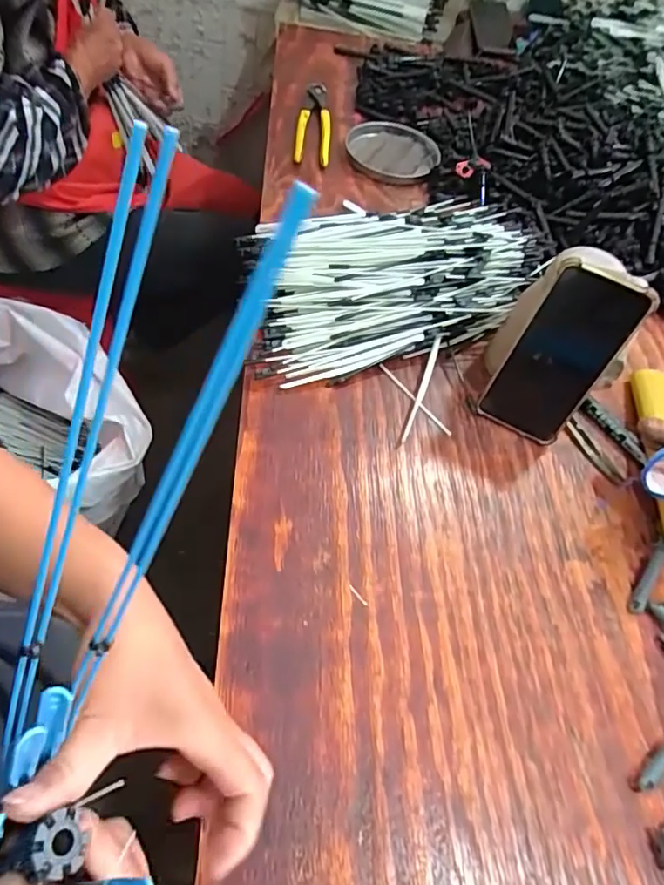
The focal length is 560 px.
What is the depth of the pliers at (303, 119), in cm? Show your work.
Edge pixels: (309, 85), (300, 163)
True size across the line of sight ≈ 11.3 cm
Size in the image = √((309 − 300)² + (163 − 85)²) = 79 px
Depth = focal length × true size / size in the image = 560 × 11.3 / 79 = 80.1 cm
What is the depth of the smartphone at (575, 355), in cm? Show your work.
Edge pixels: (600, 251), (486, 418)
True size across the line of sight ≈ 17.8 cm
Size in the image = √((600 − 486)² + (418 − 251)²) = 202 px
Depth = focal length × true size / size in the image = 560 × 17.8 / 202 = 49.3 cm
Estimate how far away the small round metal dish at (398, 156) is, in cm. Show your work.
Edge pixels: (345, 139), (437, 167)
True size across the line of sight ≈ 13.7 cm
Size in the image = √((437 − 345)² + (167 − 139)²) = 96 px
Depth = focal length × true size / size in the image = 560 × 13.7 / 96 = 79.9 cm
